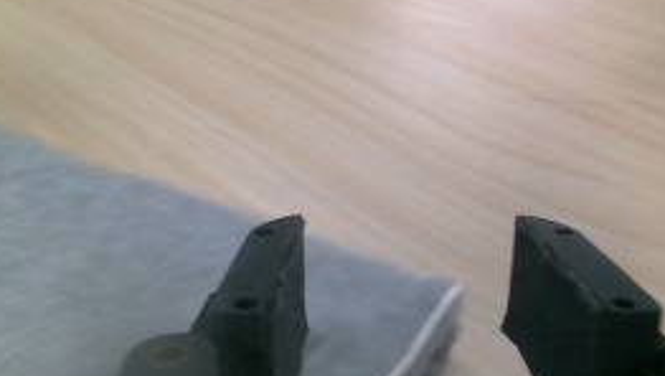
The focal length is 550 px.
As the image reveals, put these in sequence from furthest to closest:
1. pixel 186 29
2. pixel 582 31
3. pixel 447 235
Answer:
pixel 186 29 > pixel 582 31 > pixel 447 235

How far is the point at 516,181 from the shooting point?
0.203m

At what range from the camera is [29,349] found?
17.5 cm

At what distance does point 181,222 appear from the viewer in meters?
0.203

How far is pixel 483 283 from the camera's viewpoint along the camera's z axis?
0.579ft

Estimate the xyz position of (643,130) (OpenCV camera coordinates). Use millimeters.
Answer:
(124, -23, 214)

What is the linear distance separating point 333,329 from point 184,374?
0.355 feet

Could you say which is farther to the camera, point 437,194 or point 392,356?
point 437,194

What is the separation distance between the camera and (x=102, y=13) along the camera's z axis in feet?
0.966

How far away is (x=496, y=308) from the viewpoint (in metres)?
0.170

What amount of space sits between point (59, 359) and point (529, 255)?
149 millimetres

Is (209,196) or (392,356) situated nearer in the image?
(392,356)

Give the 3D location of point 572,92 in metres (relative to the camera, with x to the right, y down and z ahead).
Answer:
(0.102, -0.040, 0.231)

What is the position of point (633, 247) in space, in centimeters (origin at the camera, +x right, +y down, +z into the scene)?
(10.2, 2.0, 18.0)

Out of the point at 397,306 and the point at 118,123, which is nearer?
the point at 397,306

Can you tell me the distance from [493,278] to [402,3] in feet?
0.525

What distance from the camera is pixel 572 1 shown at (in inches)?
10.73

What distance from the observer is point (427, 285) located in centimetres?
17.6

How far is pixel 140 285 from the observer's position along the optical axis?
0.612 feet

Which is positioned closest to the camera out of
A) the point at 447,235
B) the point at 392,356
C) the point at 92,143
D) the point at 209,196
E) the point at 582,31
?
the point at 392,356

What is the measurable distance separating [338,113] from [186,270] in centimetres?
9.1

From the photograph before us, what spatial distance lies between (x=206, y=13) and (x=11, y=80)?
9.6cm

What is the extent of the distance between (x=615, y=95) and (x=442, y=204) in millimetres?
95
